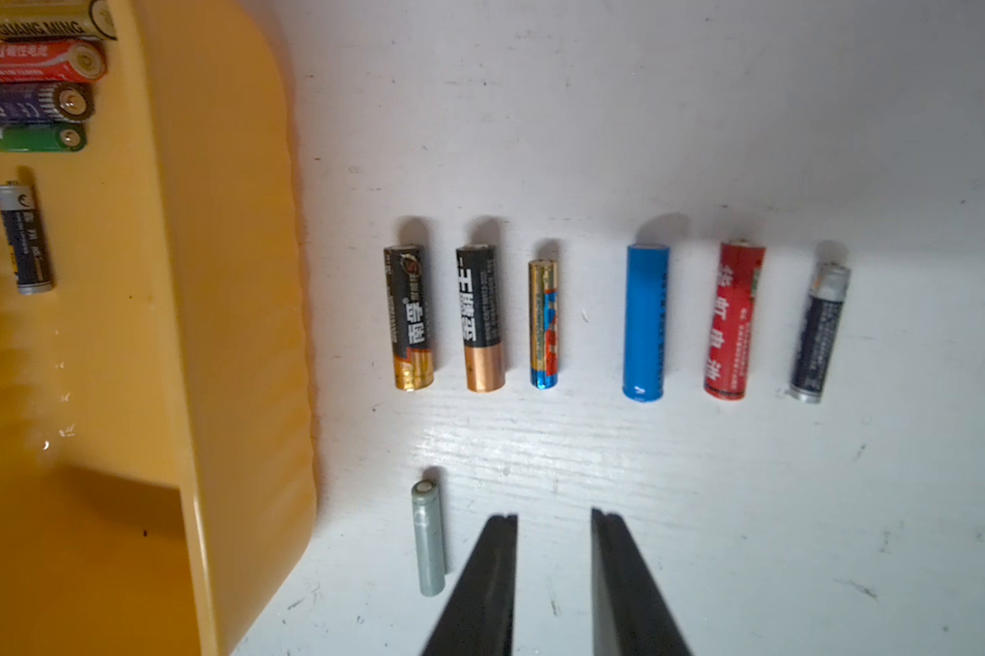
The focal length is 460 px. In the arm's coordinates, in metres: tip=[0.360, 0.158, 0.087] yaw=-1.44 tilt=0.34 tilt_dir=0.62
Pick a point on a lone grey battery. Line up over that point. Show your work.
Lone grey battery: at (428, 536)
Spot straight below the gripper: (582, 390)
Offset right in the image ≈ -0.058 m
Offset up in the image ≈ -0.058 m
Image right, in the arm's axes = (cos(yaw), sin(yaw)) = (cos(-1.44), sin(-1.44)) = (0.130, -0.991)
Image up, in the arm's axes = (-sin(yaw), cos(yaw)) = (0.991, 0.130)
Move = offset right × image right + offset up × image up = -0.058 × (0.130, -0.991) + (-0.058) × (0.991, 0.130) = (-0.065, 0.050) m
Goal = tip + move = (0.360, 0.158) + (-0.065, 0.050) = (0.295, 0.208) m
Length of the move = √((-0.065)² + 0.050²) = 0.082 m
Lined up already (within 0.02 m)? 0.082 ≥ 0.02, so no
